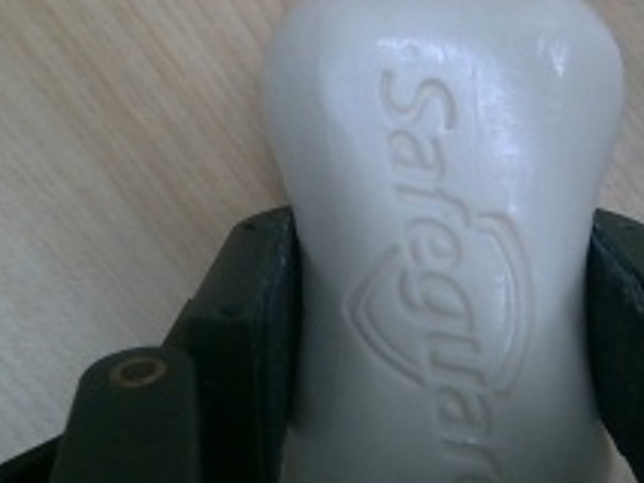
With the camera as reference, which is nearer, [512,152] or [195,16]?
[512,152]

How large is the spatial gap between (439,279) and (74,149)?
7.6 centimetres

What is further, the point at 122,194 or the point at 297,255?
the point at 122,194

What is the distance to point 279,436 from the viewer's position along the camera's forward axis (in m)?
0.076

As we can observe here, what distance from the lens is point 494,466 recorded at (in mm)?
69

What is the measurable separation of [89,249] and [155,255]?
11 mm

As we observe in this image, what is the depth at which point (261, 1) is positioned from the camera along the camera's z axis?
11.5 centimetres

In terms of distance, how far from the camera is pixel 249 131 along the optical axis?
11.5cm

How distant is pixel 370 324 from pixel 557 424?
23 mm

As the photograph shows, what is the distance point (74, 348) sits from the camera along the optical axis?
0.117m

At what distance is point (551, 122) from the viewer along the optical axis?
0.226 feet

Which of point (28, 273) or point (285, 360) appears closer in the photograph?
point (285, 360)

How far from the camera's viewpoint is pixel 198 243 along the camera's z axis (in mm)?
116

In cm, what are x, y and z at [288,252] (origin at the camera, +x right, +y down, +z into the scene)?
(-0.4, 0.1, 8.2)

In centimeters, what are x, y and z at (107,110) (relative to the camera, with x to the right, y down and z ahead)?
(-3.7, -2.3, 11.7)

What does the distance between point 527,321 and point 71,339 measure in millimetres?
81

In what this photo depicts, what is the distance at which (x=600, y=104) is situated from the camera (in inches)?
2.83

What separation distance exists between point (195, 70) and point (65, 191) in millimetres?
31

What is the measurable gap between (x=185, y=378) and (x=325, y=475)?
0.020 metres

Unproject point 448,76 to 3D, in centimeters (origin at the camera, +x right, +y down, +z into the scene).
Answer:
(1.3, -1.7, 6.8)

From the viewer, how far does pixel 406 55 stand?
0.224ft
